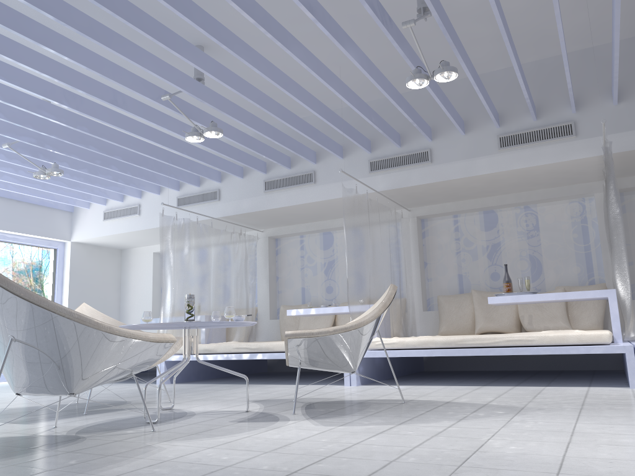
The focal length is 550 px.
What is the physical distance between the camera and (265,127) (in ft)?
18.2

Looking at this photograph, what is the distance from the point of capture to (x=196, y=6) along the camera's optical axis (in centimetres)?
360

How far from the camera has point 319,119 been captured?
6578 millimetres

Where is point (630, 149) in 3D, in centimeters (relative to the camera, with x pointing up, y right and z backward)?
(80, 284, -498)

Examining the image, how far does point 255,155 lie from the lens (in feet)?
22.8

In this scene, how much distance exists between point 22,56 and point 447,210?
15.5 ft

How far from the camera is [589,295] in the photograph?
15.6ft

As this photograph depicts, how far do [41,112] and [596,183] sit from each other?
563cm

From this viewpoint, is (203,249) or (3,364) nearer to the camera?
(3,364)

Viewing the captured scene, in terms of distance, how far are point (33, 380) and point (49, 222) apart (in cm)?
624

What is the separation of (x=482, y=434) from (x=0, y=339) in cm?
213

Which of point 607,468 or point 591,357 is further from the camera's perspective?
point 591,357

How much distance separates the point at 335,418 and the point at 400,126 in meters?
3.91

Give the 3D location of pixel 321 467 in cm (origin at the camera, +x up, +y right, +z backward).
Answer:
(-76, 1, -183)

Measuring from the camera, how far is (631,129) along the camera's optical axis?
16.4 ft

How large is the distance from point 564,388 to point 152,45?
175 inches

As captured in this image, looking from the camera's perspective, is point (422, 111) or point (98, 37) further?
point (422, 111)

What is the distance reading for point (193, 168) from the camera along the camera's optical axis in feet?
21.9

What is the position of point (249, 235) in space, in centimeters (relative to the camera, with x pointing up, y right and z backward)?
(4, -95, -767)

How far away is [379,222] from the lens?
5.88 meters

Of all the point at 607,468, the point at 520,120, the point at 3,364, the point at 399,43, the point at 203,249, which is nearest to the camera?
the point at 607,468

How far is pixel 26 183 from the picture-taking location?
6991 millimetres

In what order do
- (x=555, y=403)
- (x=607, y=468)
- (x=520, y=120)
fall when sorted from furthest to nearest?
(x=520, y=120)
(x=555, y=403)
(x=607, y=468)
